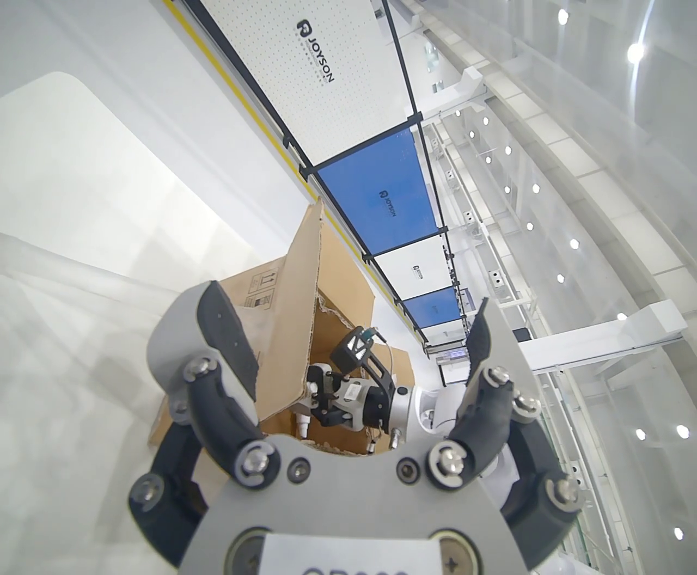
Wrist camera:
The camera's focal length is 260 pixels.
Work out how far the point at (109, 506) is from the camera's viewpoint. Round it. 24 centimeters.
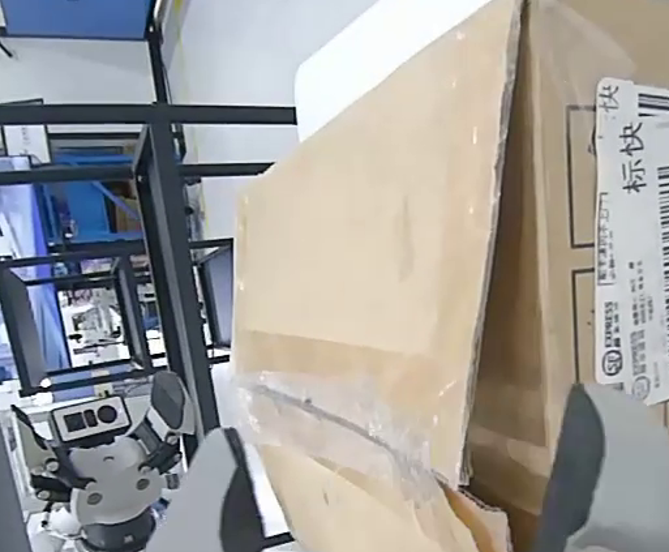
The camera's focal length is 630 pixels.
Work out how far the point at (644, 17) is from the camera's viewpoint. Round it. 16 centimeters.
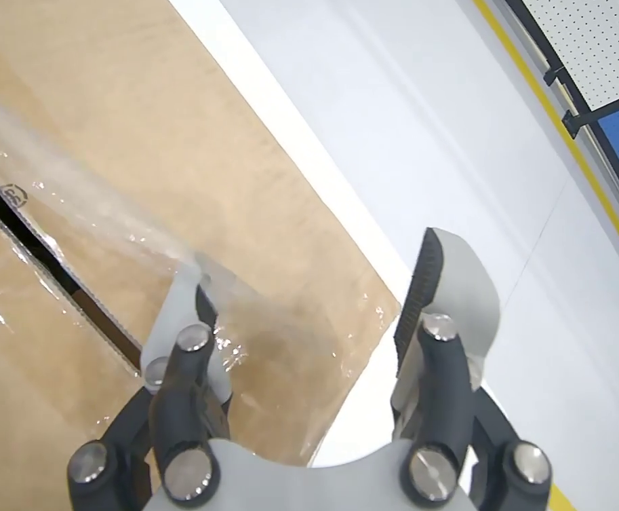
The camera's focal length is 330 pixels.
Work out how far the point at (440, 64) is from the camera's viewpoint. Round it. 128 centimeters.
